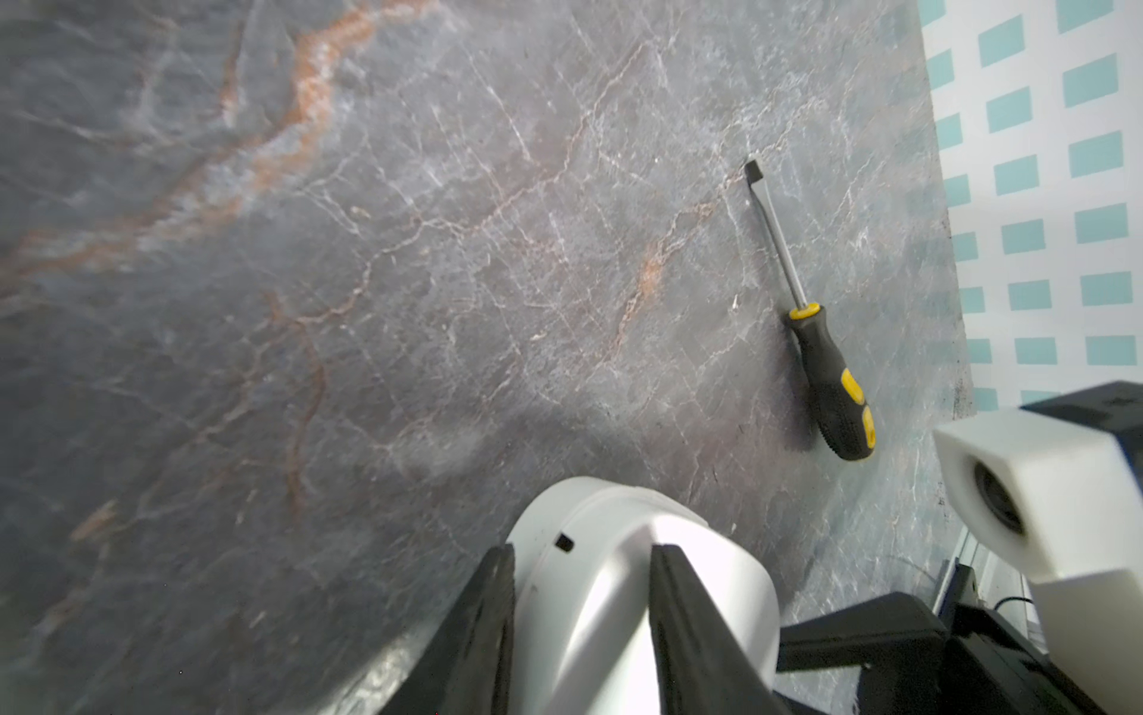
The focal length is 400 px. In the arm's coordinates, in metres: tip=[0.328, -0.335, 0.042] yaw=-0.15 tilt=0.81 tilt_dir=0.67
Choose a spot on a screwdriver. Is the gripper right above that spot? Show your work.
Screwdriver: at (843, 415)
Where the gripper would land: (576, 573)
Error right in the image ≈ 0.171 m
Error up in the image ≈ 0.027 m
Image right, in the arm's axes = (cos(yaw), sin(yaw)) = (cos(-0.15), sin(-0.15)) = (0.989, -0.149)
Image up, in the arm's axes = (-sin(yaw), cos(yaw)) = (0.149, 0.989)
Move = error right · image right + error up · image up = 0.171 · (0.989, -0.149) + 0.027 · (0.149, 0.989) = (0.173, 0.001) m
Goal = tip + move = (0.328, -0.335) + (0.173, 0.001) = (0.501, -0.334) m
Distance to move = √(0.173² + 0.001²) = 0.173 m
Lined up (within 0.02 m)? 0.173 ≥ 0.02, so no
